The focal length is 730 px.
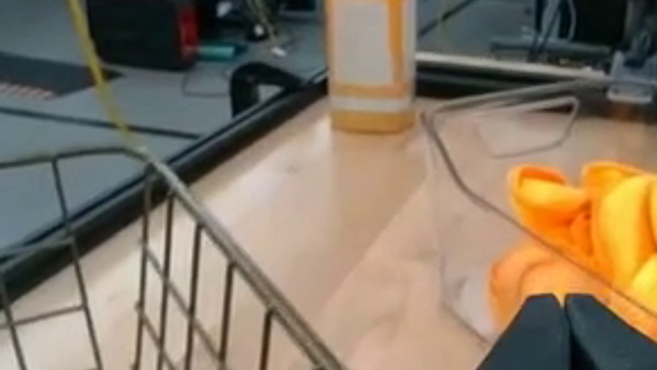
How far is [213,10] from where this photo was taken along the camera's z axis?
4.614 metres

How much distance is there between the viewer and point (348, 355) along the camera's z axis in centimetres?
37.3

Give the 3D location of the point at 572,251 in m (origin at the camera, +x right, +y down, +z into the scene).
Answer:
(0.112, 0.031, 0.324)

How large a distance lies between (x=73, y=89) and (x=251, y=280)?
3.990 metres

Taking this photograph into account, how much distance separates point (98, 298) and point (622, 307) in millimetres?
288

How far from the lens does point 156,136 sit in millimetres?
3369

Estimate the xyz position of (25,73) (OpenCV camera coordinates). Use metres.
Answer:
(-1.521, -0.572, 4.232)

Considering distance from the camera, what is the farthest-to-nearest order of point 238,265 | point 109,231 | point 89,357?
point 109,231
point 89,357
point 238,265

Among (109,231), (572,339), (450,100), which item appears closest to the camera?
(572,339)

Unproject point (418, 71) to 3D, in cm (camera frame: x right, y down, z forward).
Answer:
(10.0, -12.4, 80.1)

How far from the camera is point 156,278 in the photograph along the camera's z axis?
1.489 feet

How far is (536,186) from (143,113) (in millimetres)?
3396

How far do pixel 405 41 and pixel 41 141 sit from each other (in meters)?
2.936

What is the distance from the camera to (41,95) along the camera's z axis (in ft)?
12.686

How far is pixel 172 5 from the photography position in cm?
416.9

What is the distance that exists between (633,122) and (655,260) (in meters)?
0.437

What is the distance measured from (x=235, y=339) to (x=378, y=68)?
12.81 inches

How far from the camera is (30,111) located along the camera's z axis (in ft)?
11.978

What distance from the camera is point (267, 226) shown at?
0.511 m

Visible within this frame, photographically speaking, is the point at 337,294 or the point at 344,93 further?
the point at 344,93

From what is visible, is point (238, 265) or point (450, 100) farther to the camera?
point (450, 100)

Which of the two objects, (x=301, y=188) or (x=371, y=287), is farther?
(x=301, y=188)

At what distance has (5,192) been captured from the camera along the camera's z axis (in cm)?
284.1
